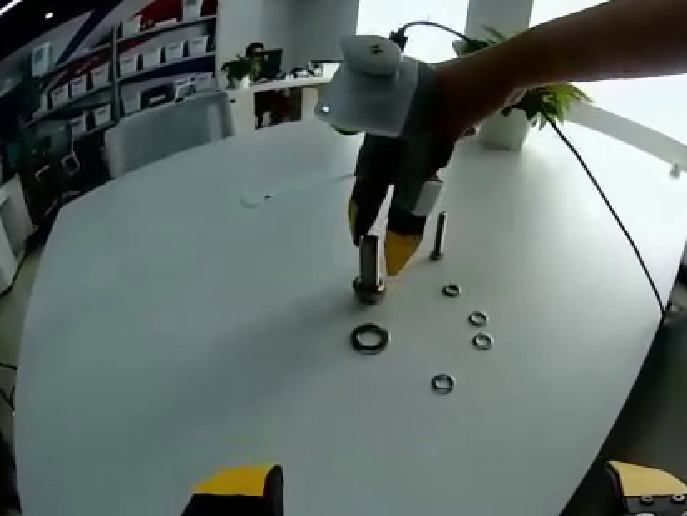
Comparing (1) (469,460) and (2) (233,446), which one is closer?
(1) (469,460)

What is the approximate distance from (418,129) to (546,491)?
278 mm

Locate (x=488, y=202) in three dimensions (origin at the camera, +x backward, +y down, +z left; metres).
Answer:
(-0.564, -0.102, -0.242)

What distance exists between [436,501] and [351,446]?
0.07 metres

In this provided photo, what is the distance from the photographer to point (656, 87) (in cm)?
155.2

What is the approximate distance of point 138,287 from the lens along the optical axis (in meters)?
0.42

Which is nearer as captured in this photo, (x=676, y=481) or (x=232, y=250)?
(x=676, y=481)

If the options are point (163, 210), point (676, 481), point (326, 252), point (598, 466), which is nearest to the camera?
point (676, 481)

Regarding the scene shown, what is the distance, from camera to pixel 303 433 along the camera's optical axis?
236 millimetres

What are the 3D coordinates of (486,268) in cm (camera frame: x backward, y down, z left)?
(-39.7, 1.0, -17.0)

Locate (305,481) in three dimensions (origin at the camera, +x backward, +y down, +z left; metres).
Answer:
(-0.203, 0.147, 0.034)

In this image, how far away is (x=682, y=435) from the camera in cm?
16.1

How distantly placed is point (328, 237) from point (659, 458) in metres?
0.45

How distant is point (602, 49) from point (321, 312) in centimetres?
34.6

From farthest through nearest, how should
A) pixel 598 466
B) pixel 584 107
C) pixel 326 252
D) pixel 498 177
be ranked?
pixel 584 107 → pixel 498 177 → pixel 326 252 → pixel 598 466

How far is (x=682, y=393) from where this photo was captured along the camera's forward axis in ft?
0.64

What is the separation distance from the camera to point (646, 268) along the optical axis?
378 mm

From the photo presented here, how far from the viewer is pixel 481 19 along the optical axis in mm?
2489

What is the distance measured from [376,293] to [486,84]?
22.1cm

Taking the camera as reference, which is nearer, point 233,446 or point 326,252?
point 233,446

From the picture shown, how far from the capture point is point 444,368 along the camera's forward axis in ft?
0.91

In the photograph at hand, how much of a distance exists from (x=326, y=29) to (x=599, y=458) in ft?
17.97

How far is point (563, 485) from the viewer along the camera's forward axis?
0.17m
